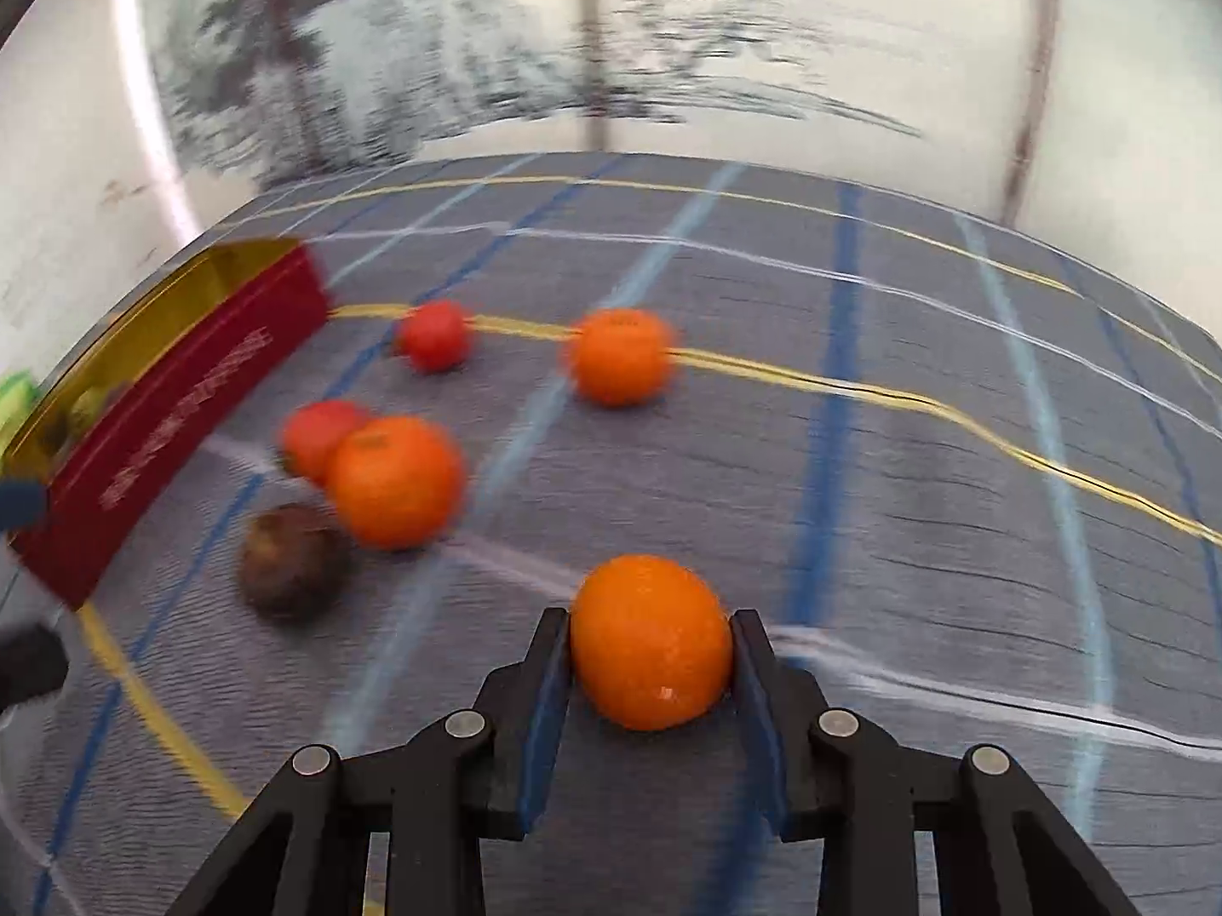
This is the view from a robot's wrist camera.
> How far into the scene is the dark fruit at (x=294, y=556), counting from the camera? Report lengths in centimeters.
about 12.4 cm
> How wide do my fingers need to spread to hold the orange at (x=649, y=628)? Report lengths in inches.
about 1.3 in
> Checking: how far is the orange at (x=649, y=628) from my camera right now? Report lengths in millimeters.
about 99 mm
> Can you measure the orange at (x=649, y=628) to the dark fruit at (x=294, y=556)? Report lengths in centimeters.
about 10.4 cm
